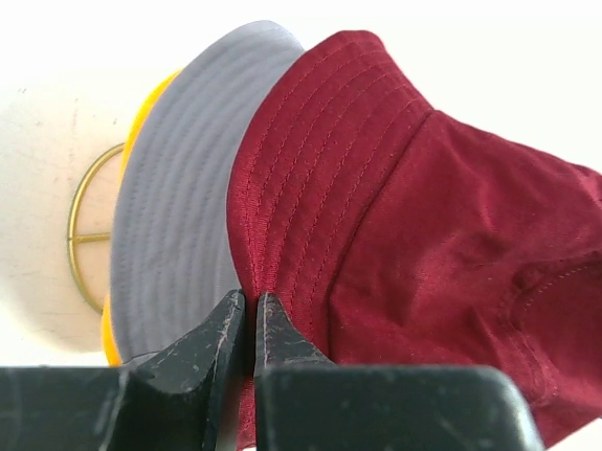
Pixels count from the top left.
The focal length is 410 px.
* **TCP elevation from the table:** 7 inches
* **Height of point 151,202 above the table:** 4 inches
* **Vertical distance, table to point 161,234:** 4 inches
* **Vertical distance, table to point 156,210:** 4 inches
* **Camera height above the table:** 9 inches
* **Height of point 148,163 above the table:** 4 inches
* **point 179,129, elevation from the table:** 4 inches
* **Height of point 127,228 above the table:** 4 inches
